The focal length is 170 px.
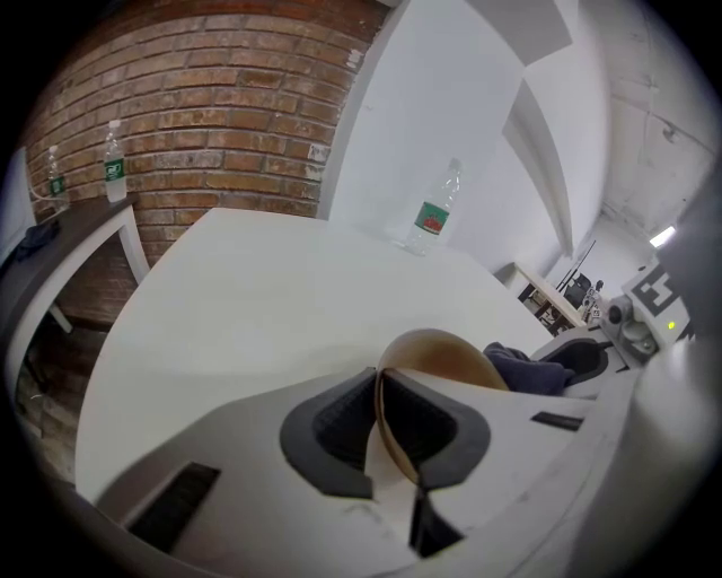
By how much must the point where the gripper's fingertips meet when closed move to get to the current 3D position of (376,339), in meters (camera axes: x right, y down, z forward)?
(-0.001, 0.003, 0.061)

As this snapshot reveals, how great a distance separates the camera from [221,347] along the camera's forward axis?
0.344 ft

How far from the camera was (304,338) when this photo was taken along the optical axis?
0.143m

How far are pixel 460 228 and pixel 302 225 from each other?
83.9cm

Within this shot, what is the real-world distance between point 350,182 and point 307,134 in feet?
0.759

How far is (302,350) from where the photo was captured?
13.3 cm

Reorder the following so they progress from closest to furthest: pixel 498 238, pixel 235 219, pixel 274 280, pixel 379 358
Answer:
1. pixel 379 358
2. pixel 274 280
3. pixel 235 219
4. pixel 498 238

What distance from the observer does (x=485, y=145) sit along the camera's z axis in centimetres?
34.6

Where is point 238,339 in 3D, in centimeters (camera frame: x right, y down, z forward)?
(-10.8, 4.5, 11.6)

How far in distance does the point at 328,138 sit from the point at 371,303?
0.485 m

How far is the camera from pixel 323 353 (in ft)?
0.454

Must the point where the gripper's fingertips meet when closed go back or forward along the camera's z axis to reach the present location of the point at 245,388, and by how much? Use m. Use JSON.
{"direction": "back", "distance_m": 0.018}

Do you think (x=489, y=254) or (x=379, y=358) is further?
(x=489, y=254)

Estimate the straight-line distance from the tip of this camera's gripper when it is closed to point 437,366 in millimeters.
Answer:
61

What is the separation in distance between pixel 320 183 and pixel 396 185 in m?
0.245

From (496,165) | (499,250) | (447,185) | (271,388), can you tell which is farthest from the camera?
(499,250)

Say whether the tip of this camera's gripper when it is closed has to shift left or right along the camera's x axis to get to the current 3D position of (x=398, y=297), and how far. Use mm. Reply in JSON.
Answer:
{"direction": "right", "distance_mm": 34}

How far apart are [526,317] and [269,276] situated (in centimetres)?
58.5

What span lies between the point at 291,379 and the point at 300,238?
22.7 centimetres

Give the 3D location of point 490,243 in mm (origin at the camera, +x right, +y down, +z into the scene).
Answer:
(835, -290, 1014)

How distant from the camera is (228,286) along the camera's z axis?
0.487ft

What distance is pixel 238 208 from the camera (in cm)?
41.2

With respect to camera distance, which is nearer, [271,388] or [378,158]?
[271,388]

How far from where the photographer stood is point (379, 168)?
331 millimetres

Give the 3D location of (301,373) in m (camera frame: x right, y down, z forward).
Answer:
(-0.053, 0.069, 0.119)

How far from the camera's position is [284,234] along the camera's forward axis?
0.869ft

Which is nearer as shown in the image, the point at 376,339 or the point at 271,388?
the point at 271,388
